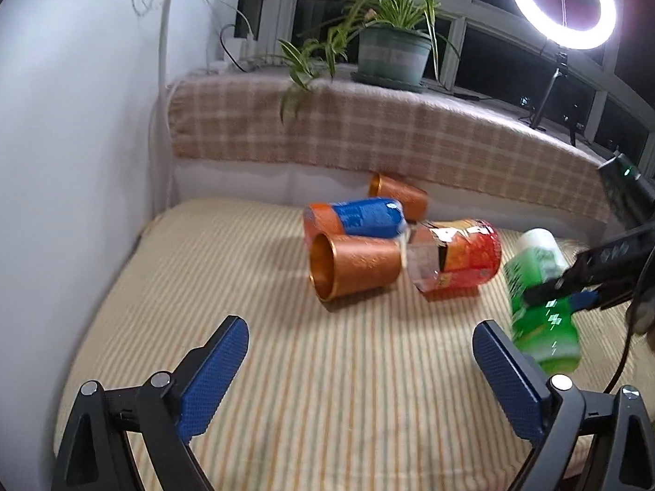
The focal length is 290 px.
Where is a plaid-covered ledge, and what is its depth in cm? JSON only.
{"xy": [380, 129], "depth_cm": 40.7}
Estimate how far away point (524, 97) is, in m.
1.050
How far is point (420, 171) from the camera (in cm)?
44.7
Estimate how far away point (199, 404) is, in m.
0.067
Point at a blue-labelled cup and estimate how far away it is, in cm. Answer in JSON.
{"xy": [356, 219], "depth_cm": 34.3}
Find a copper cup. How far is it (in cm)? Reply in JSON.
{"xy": [352, 266], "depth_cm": 27.3}
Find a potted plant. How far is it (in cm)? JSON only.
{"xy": [394, 54], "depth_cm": 41.7}
